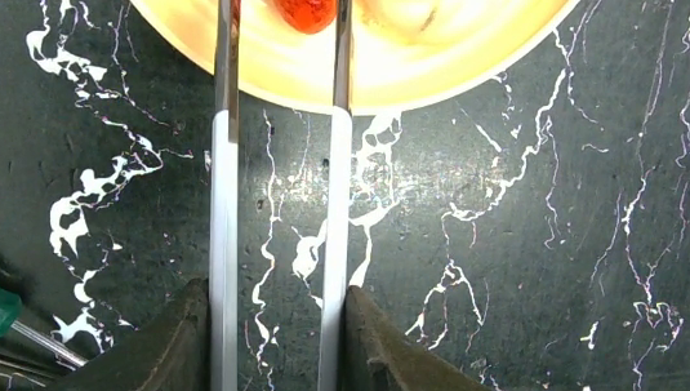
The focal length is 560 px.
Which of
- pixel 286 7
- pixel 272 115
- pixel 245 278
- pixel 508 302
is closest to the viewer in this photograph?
pixel 286 7

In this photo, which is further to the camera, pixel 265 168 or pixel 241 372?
pixel 241 372

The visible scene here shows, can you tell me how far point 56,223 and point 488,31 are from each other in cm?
19.3

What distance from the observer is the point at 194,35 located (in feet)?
0.647

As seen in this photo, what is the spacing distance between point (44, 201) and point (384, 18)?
0.157m

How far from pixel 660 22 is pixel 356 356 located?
0.226 meters

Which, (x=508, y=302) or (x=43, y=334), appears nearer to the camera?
(x=43, y=334)

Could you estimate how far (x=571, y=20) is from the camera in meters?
0.248

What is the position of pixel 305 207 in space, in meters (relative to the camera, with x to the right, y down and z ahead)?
(-0.018, 0.005, 0.249)

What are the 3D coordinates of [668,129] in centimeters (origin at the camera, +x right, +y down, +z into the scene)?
(14.8, -3.0, 27.4)

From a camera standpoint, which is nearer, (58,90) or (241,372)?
(58,90)

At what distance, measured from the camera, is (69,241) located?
232 millimetres

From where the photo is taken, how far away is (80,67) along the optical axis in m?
0.212

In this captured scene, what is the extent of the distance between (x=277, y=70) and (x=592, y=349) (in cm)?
22.3

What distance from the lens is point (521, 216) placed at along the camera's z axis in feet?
0.893

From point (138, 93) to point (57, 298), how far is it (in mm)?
101

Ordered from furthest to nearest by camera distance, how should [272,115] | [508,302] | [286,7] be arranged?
[508,302]
[272,115]
[286,7]

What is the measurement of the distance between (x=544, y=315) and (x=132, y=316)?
0.673 feet

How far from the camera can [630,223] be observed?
0.937ft

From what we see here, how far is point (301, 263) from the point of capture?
257 mm

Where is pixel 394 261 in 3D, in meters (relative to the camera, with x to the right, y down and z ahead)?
(0.022, 0.031, 0.267)

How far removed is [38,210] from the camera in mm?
225

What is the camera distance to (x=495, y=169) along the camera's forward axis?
0.262 m
